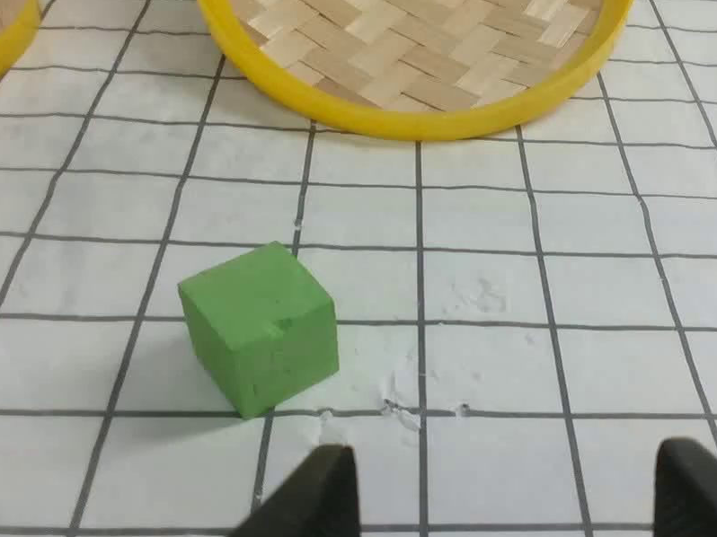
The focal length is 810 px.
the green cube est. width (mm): 46
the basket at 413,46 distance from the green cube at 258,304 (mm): 201
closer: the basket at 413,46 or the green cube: green cube
